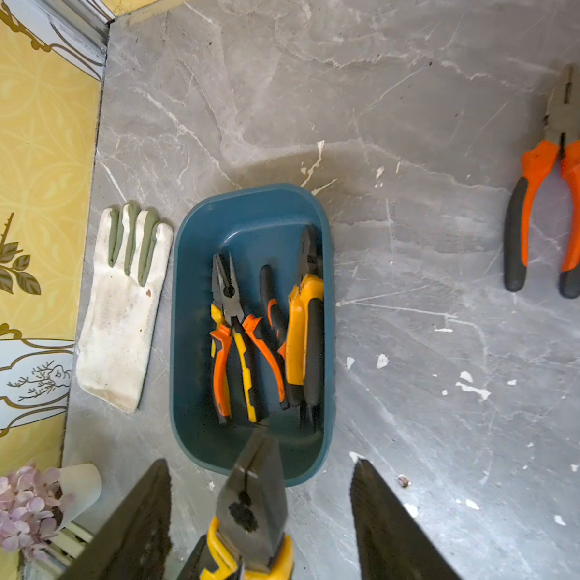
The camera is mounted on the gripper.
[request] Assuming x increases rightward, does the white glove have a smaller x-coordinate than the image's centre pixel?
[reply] Yes.
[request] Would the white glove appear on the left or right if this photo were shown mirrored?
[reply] Right.
